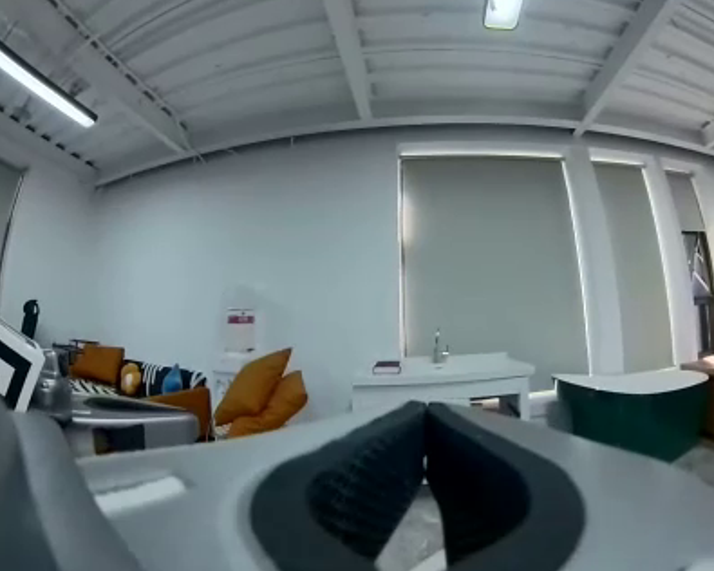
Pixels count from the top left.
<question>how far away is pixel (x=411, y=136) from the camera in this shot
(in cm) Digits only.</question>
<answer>201.6</answer>
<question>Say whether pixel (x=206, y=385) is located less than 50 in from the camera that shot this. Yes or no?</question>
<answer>No</answer>
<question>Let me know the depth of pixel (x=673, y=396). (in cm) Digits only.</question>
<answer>79.5</answer>
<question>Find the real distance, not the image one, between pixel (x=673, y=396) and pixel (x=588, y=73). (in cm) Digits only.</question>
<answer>221.3</answer>
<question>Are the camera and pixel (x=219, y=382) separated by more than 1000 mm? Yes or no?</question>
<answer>Yes</answer>
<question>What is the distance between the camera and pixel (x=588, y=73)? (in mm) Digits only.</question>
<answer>1173</answer>
